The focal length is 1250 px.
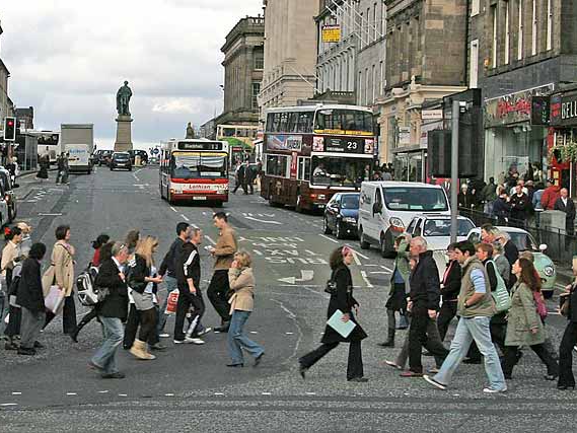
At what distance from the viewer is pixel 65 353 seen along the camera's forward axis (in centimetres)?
1649

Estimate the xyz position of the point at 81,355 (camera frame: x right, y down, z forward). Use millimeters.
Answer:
(-2700, 1813, 16316)

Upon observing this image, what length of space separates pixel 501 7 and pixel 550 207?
53.5ft

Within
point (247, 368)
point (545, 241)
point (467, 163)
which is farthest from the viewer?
point (545, 241)

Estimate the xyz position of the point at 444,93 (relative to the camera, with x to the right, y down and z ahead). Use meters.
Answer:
(7.33, -5.76, 58.54)

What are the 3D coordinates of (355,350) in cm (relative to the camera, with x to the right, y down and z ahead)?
(76, 153, 1425)

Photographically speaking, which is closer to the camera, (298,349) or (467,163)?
(298,349)

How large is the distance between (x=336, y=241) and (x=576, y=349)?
1962 centimetres

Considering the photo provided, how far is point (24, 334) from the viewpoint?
16055mm

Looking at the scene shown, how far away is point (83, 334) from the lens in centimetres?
1835

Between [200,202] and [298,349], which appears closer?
[298,349]

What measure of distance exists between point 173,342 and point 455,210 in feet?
21.9

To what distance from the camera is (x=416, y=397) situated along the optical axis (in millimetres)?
13514

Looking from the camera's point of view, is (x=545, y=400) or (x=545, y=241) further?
(x=545, y=241)

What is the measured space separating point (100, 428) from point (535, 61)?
1282 inches

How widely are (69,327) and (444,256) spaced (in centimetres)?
801

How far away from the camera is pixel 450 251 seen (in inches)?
601

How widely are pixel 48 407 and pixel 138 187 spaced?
58.1m

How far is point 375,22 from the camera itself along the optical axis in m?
75.5

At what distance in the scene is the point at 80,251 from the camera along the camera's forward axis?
104ft

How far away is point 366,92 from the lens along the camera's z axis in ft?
255

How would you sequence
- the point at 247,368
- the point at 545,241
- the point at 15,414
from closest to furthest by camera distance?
the point at 15,414, the point at 247,368, the point at 545,241

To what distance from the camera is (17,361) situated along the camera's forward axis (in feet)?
51.6
